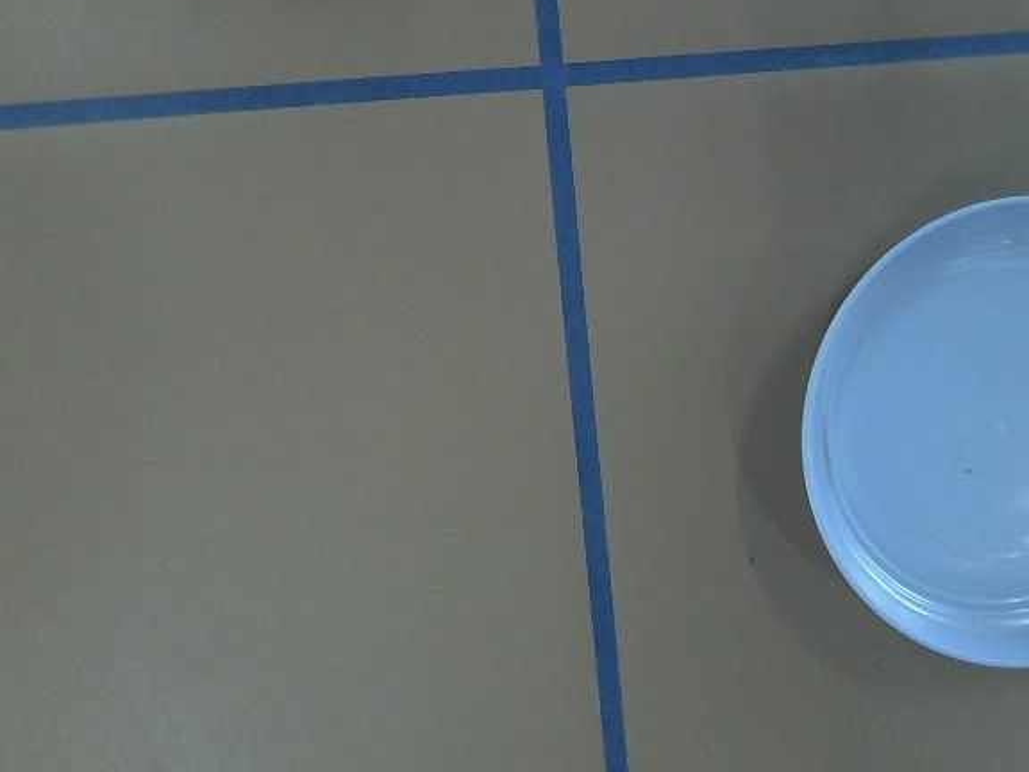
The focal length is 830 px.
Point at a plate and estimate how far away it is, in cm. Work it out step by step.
Pixel: (992, 435)
Edges: (972, 206), (972, 662)
Apparent size = 662 − 206 = 456 px
Physical size ≈ 19.4 cm
Distance = focal length × physical size ÷ apparent size = 830 × 19.4 ÷ 456 = 35.3 cm
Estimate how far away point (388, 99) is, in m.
0.350
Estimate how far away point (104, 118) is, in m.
0.343
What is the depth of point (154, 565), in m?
0.354
